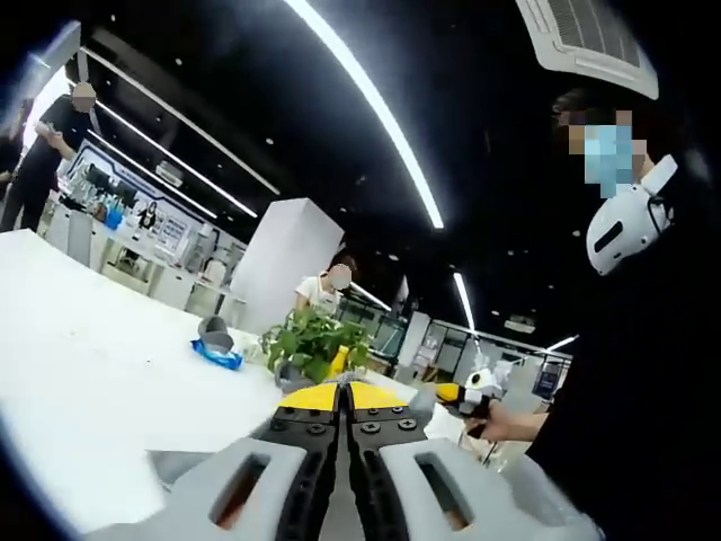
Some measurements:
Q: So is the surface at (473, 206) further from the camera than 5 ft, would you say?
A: Yes.
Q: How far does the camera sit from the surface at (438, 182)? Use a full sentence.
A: Along the camera's viewing axis, the surface at (438, 182) is 7.9 ft out.
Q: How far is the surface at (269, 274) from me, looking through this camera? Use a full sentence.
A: The camera sees the surface at (269, 274) at a depth of 11.0 ft.
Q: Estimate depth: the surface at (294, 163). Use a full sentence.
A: From the lens, the surface at (294, 163) is about 10.3 ft away.
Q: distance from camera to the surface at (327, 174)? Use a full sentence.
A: The camera is separated from the surface at (327, 174) by 10.2 ft.
